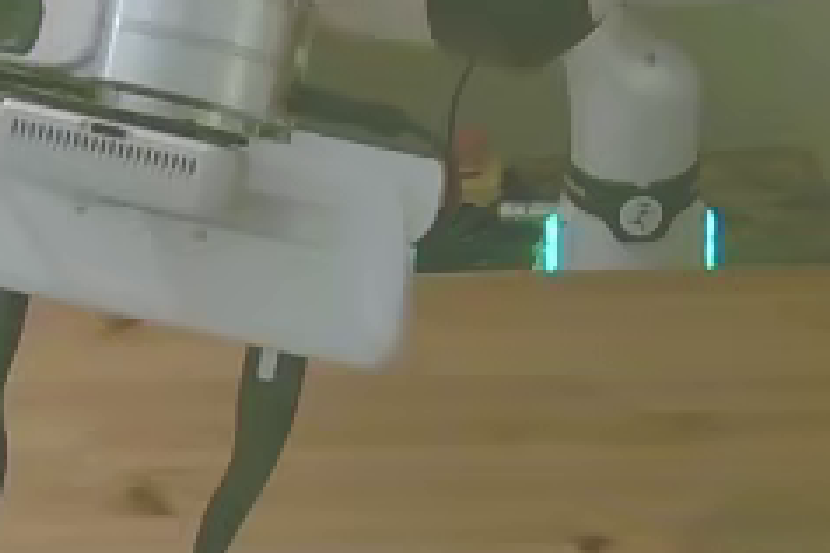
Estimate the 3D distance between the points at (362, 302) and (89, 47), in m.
0.127
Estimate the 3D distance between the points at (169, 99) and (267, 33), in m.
0.041
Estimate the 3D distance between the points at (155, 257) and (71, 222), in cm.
3.3
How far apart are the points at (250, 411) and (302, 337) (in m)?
0.034
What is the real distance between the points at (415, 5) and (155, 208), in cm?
13.2
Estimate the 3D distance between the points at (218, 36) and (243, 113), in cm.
3.0
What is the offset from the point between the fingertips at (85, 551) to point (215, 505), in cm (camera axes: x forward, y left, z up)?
-1.6, -5.1, 1.9
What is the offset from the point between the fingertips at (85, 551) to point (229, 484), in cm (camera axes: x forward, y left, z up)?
-1.7, -5.7, 2.6
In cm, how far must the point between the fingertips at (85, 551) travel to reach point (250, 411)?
8.6
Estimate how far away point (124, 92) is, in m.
0.476
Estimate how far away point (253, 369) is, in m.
0.497
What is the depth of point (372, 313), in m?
0.485
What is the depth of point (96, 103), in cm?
48.9
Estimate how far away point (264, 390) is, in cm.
49.7
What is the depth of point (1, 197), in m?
0.494
